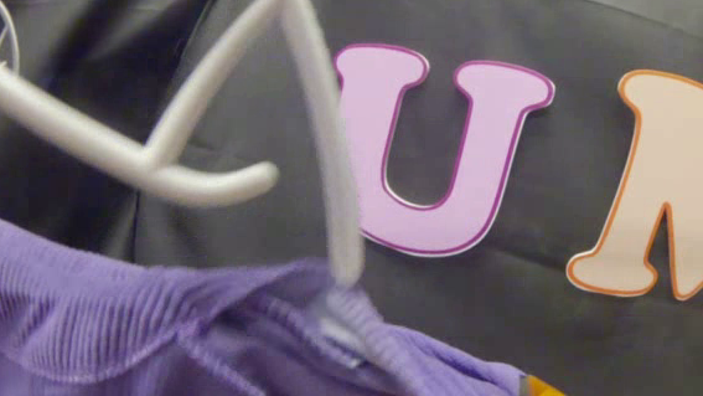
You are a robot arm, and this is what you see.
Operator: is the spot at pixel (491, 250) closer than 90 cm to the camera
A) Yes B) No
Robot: A
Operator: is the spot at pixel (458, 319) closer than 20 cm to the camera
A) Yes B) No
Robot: B
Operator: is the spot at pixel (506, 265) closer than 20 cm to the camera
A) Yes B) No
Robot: B
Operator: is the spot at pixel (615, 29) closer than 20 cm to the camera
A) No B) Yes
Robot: A
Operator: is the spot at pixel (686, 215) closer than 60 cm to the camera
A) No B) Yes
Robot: B
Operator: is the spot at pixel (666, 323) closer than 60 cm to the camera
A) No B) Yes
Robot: B
